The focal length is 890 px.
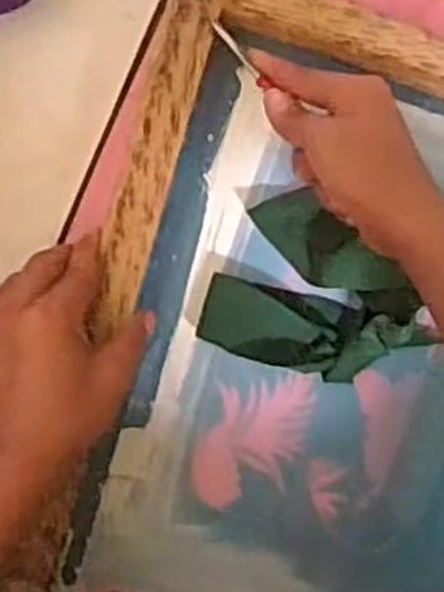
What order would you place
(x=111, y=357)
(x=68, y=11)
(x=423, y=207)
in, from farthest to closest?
(x=68, y=11) → (x=111, y=357) → (x=423, y=207)

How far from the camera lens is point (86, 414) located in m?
0.53

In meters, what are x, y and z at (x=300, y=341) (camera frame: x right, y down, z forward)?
(0.055, 0.032, 0.617)

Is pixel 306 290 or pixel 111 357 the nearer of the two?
pixel 111 357

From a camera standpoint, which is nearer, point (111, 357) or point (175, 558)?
point (111, 357)

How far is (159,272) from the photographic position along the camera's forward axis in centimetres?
61.6

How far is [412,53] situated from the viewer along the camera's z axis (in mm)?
589

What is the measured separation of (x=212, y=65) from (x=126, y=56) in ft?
0.20

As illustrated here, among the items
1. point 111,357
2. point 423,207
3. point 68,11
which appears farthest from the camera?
point 68,11

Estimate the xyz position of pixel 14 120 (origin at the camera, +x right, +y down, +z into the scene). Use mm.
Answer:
(-138, -118, 606)

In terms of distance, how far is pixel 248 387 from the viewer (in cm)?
62.1

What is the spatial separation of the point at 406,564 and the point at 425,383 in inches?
5.07

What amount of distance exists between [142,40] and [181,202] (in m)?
0.11

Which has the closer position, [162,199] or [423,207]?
[423,207]

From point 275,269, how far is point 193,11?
0.18 meters

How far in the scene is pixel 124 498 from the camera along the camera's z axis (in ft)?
2.02

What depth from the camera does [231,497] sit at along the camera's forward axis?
0.62 metres

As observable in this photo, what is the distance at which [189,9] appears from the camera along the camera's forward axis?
1.873 feet

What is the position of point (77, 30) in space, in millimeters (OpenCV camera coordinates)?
(-98, -182, 611)

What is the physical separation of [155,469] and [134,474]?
14 millimetres

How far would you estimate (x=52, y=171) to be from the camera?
1.985ft

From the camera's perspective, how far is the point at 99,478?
0.62 meters

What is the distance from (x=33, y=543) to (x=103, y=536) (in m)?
0.05
